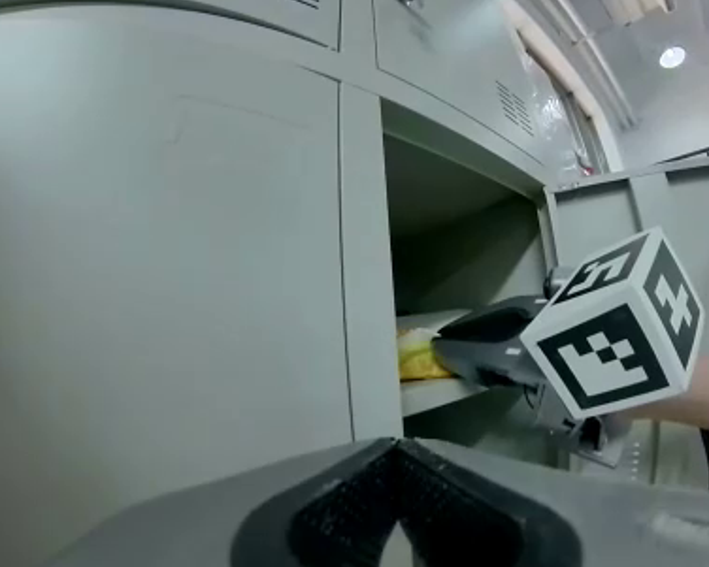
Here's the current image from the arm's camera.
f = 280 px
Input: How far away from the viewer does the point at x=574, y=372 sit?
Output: Approximately 11 cm
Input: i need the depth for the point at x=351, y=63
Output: Approximately 17 cm
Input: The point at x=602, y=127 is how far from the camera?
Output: Approximately 374 cm
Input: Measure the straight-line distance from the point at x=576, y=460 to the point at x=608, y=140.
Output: Approximately 622 cm
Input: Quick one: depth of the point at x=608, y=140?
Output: Approximately 369 cm
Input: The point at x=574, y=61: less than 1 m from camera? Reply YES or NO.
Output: NO
